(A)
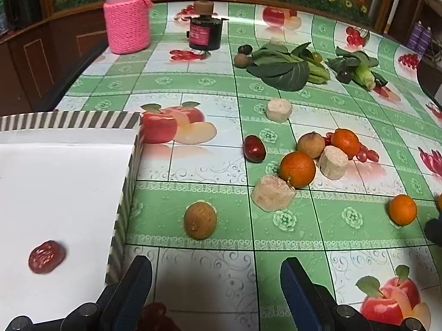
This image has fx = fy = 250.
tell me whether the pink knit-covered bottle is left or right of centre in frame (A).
left
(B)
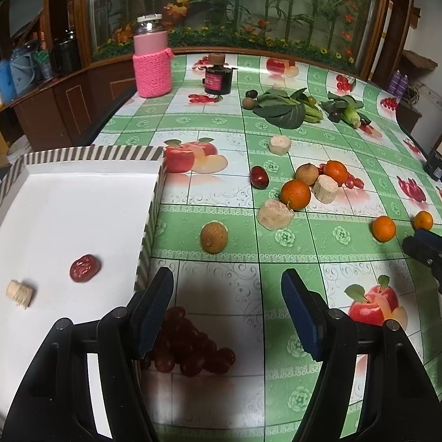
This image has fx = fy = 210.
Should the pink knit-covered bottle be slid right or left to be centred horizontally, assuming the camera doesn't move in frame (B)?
right
